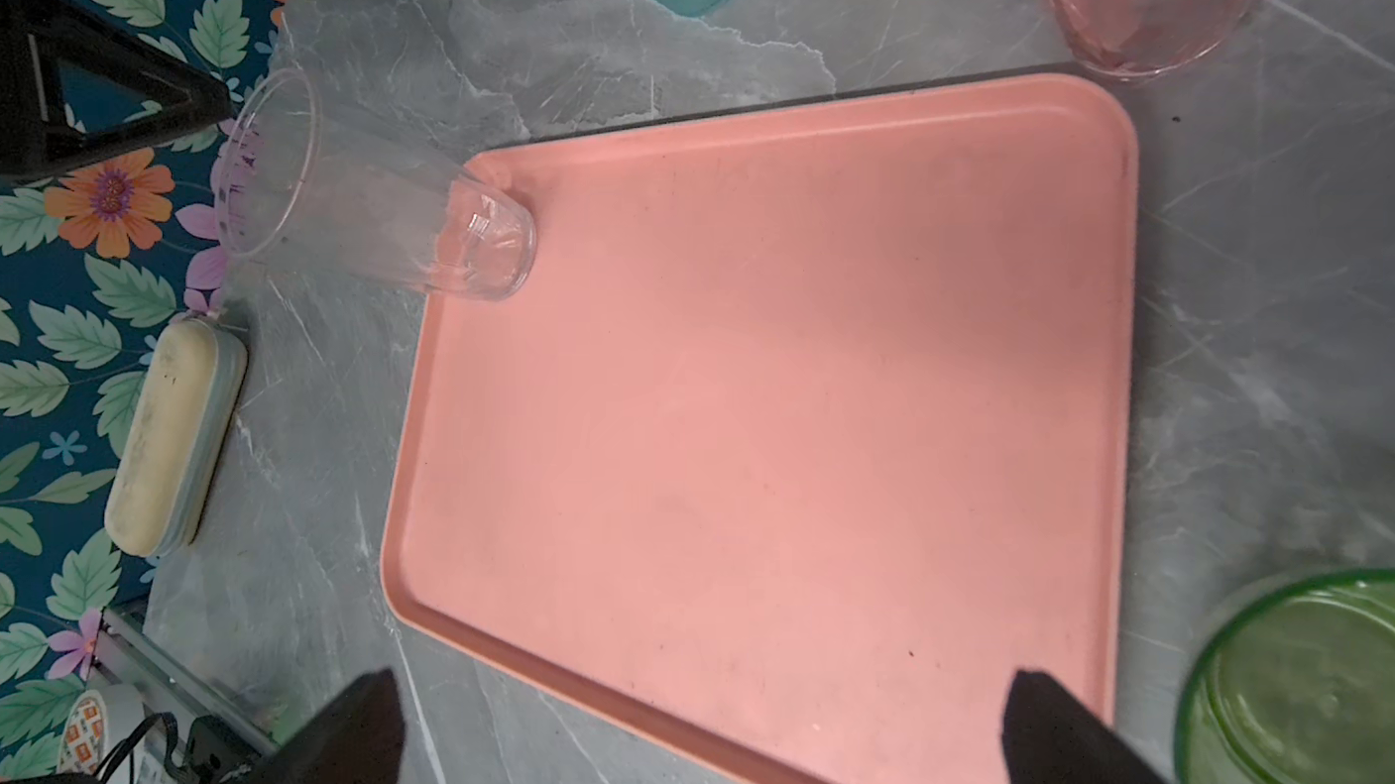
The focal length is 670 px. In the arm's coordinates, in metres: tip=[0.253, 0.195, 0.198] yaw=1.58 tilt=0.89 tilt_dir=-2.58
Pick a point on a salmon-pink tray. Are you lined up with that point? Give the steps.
Salmon-pink tray: pixel (784, 422)
Going straight down, the gripper lands at: (963, 597)
Error right in the picture: about -0.067 m
Error up in the picture: about 0.065 m
Picture right, in the arm's axes = (cos(yaw), sin(yaw)) = (cos(1.58), sin(1.58)) = (-0.009, 1.000)
Picture up, in the arm's axes = (-sin(yaw), cos(yaw)) = (-1.000, -0.009)
Move = error right * picture right + error up * picture up = -0.067 * (-0.009, 1.000) + 0.065 * (-1.000, -0.009) = (-0.064, -0.068) m
Goal = tip + move = (0.253, 0.195) + (-0.064, -0.068) = (0.189, 0.127) m
Distance to move = sqrt((-0.064)^2 + (-0.068)^2) = 0.093 m
Lined up (within 0.02 m)? 0.093 >= 0.02, so no
